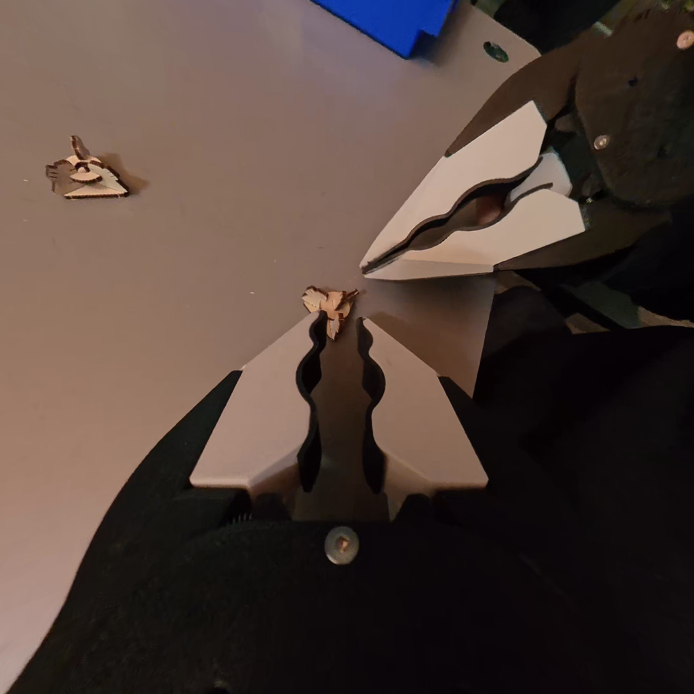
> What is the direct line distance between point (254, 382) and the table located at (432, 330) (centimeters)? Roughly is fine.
13cm
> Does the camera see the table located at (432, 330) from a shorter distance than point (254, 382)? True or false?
False
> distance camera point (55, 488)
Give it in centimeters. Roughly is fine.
12cm
